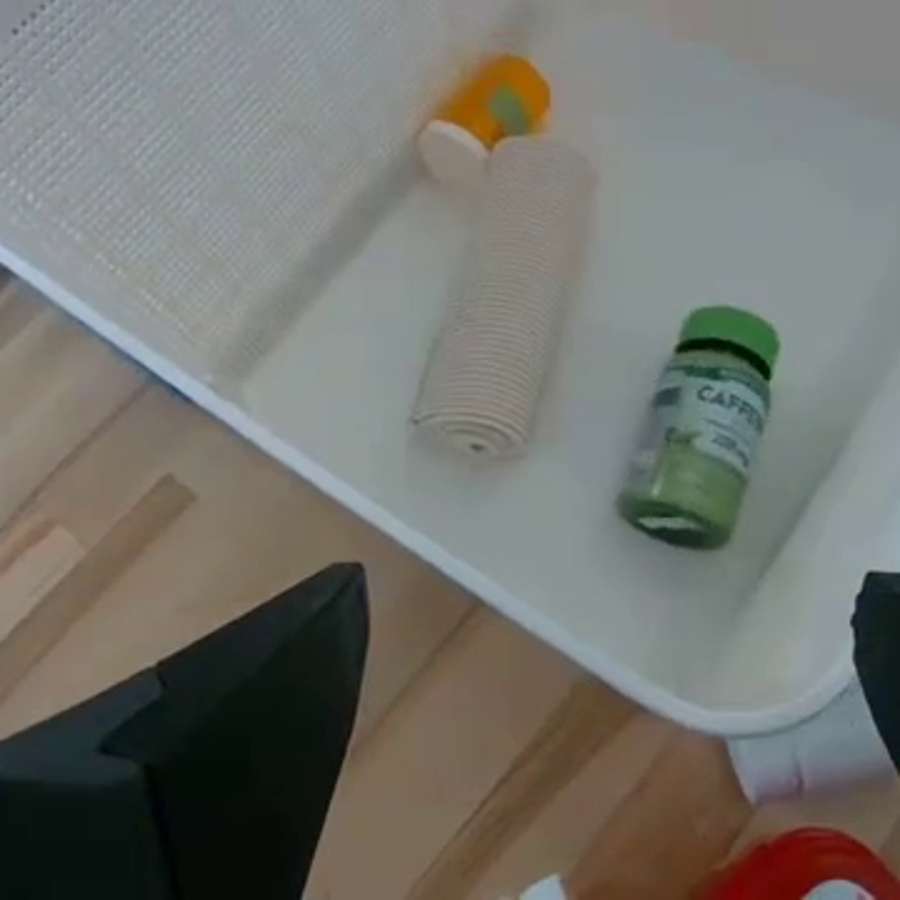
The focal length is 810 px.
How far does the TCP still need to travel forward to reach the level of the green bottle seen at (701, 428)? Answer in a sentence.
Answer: To be level with the green bottle seen at (701, 428), the gripper must still advance 9 inches.
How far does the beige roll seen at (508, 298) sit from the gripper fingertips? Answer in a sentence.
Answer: The beige roll seen at (508, 298) lies roughly 11 inches from the fingertips.
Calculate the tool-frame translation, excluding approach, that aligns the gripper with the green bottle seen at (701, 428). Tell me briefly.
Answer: Go 2 inches to the right and 2 inches down.
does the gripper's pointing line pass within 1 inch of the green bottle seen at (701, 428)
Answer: no
